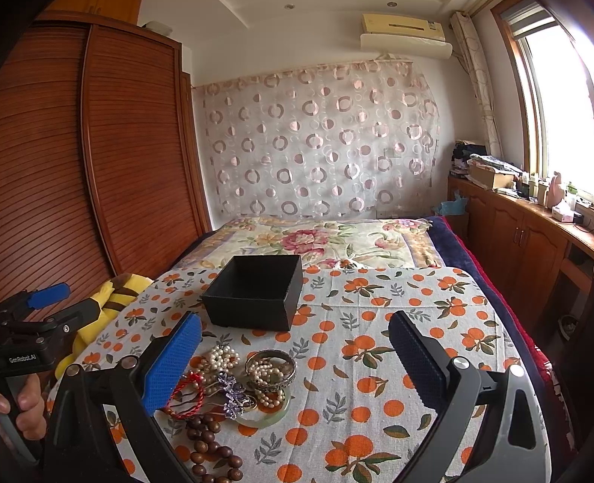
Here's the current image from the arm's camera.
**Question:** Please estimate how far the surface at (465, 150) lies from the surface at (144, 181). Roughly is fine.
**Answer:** I'd say 2.4 m.

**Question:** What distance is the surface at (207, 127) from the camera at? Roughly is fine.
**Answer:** It's roughly 2.1 m from the lens.

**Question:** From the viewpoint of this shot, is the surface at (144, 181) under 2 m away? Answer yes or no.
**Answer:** yes

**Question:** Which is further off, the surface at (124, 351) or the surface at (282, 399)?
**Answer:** the surface at (124, 351)

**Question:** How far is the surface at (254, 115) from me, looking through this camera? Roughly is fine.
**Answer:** It's about 2.0 m away.

